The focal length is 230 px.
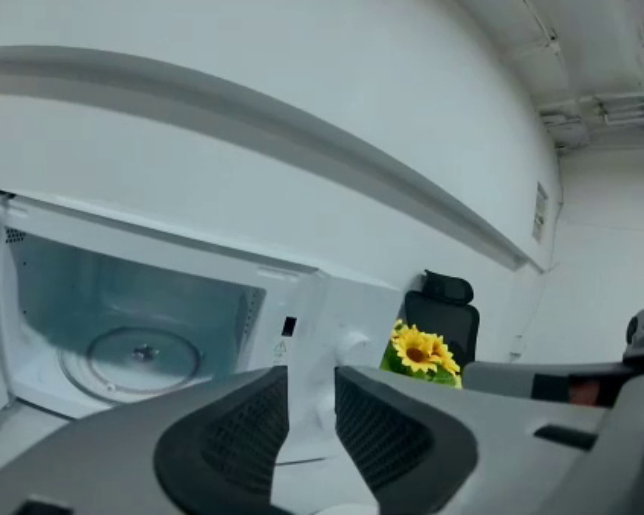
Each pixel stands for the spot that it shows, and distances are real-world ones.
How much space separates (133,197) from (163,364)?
723mm

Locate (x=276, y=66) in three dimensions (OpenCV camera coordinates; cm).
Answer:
(-16.0, -69.1, 68.0)

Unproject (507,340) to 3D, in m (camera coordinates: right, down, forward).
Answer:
(2.139, 0.949, 2.157)

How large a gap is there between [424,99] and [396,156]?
0.388m

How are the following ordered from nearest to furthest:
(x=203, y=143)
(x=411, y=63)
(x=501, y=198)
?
(x=203, y=143)
(x=411, y=63)
(x=501, y=198)

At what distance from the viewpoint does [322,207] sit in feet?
3.313

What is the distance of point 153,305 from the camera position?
40.1cm

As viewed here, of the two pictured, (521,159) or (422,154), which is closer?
(422,154)

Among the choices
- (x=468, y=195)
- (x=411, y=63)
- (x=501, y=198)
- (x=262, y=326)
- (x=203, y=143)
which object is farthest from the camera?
(x=501, y=198)

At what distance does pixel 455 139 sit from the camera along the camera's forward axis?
1114 millimetres

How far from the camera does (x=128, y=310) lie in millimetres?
373

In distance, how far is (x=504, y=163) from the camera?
1404 millimetres

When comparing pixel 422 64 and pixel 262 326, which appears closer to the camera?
pixel 262 326

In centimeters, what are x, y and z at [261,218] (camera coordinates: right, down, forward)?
(-24.7, -15.9, 90.6)

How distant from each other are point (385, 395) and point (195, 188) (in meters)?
0.920

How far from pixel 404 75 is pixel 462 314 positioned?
4.378ft

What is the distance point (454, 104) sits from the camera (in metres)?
1.080

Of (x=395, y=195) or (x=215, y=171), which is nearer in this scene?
(x=215, y=171)

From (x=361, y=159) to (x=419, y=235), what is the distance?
56.7 centimetres

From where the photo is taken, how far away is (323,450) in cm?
24.1

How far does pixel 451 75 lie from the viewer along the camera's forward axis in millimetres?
1045

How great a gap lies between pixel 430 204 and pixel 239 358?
1.346m

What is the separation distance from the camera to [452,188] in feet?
3.764
